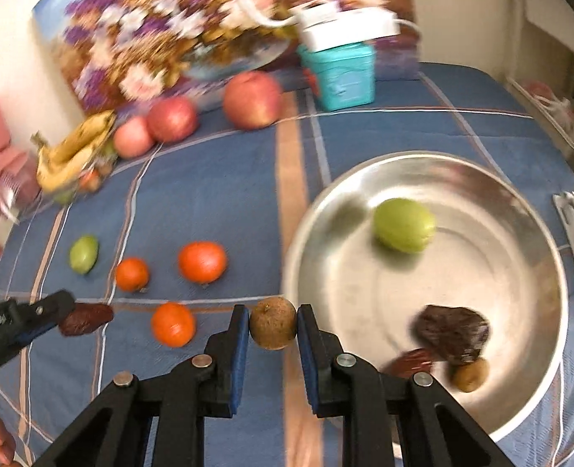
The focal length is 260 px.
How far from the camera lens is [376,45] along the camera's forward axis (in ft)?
0.94

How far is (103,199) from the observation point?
32.2 cm

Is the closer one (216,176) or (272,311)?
(272,311)

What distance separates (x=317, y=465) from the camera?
12.1cm

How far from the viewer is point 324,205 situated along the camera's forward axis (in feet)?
0.63

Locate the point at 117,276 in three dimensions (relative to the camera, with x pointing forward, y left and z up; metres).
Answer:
(0.204, 0.161, -0.039)

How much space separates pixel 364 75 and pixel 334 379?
12.51 inches

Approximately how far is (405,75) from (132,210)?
446 mm

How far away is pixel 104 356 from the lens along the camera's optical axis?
0.19 m

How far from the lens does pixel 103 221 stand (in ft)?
0.96

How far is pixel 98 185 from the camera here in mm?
335

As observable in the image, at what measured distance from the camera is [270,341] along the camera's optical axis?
11.3cm

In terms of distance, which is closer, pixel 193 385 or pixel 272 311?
pixel 193 385

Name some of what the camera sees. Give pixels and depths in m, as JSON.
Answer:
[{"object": "green fruit", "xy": [404, 224], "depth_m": 0.168}, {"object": "dark wrinkled fruit", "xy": [453, 335], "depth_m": 0.128}, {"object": "small brown round fruit", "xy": [273, 324], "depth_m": 0.113}, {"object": "metal bowl", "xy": [355, 175], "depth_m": 0.201}]

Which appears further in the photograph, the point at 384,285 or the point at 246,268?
the point at 246,268

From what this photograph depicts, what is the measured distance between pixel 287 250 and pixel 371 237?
71mm

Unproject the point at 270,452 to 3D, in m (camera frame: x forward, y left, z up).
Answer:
(0.131, 0.009, -0.153)

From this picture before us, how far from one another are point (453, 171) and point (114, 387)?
0.27 metres
